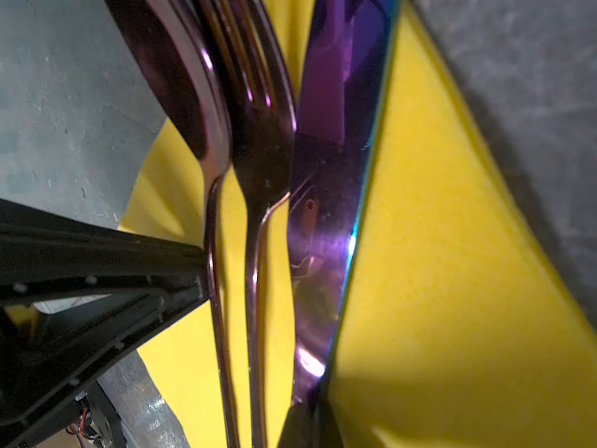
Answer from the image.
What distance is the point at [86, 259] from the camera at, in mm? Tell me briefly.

The range from the camera to the point at [86, 259] is 98 millimeters.

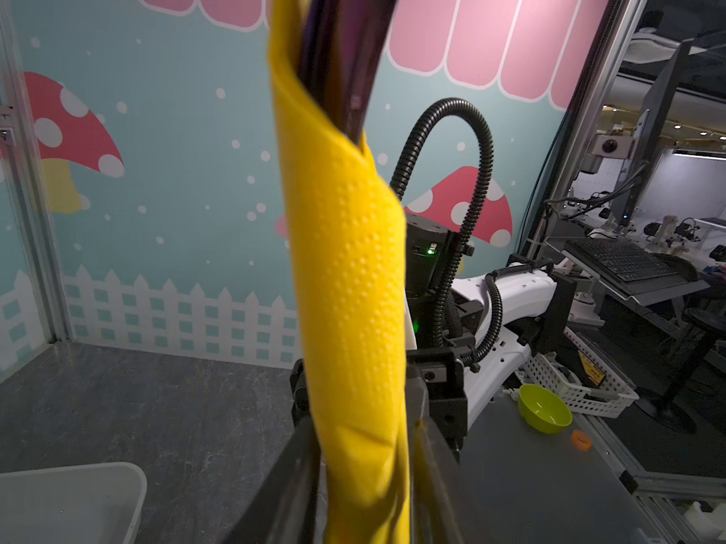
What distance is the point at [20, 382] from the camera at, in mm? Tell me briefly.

The range from the camera to the point at [20, 382] is 574 millimeters.

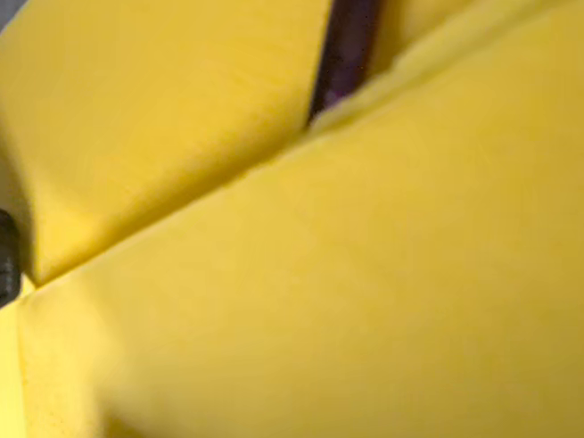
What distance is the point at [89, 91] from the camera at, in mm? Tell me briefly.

The range from the camera to the point at [89, 91] is 90 millimeters.

